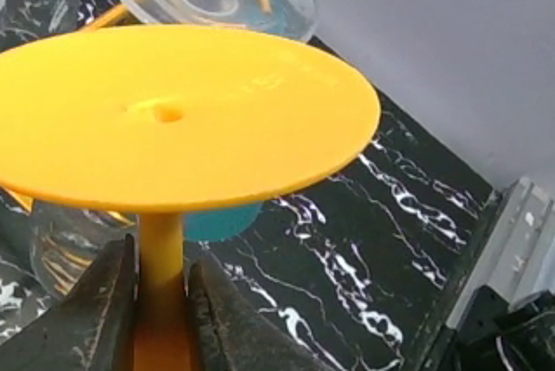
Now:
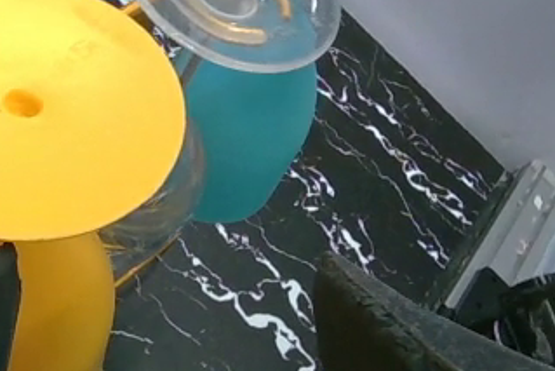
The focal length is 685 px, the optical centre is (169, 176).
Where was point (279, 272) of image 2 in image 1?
[275, 301]
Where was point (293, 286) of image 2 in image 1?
[290, 314]
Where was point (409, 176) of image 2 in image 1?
[399, 199]
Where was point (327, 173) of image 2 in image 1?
[317, 200]
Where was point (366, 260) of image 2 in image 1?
[362, 284]
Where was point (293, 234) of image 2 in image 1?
[287, 262]
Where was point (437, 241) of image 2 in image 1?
[432, 262]
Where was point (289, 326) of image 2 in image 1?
hidden
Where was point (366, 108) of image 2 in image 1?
hidden
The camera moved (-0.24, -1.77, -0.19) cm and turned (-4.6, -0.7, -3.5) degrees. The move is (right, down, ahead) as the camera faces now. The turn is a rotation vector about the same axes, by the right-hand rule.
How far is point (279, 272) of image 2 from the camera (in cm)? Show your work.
Match in image 1: (275, 301)
Lens distortion: small
Without the rotation = (275, 301) rotated by (4.6, 0.7, 3.5) degrees = (276, 251)
Parallax in y = 251 - 272 = -21 px
Pixels from centre = 251 - 176 = 75 px
Depth = (focal length · move down - pixels from centre · move ahead) / parallax = (685 · (-1.77) - 75 · (-0.19)) / (-21) = (-1212.45 - (-14.25)) / (-21) = -1198.2 / (-21) = 57.1 cm
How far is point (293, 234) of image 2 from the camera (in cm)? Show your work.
Match in image 1: (287, 262)
Lens distortion: small
Without the rotation = (287, 262) rotated by (4.6, 0.7, 3.5) degrees = (291, 214)
Parallax in y = 214 - 234 = -20 px
Pixels from centre = 214 - 176 = 38 px
Depth = (focal length · move down - pixels from centre · move ahead) / parallax = (685 · (-1.77) - 38 · (-0.19)) / (-20) = (-1212.45 - (-7.22)) / (-20) = -1205.23 / (-20) = 60.3 cm
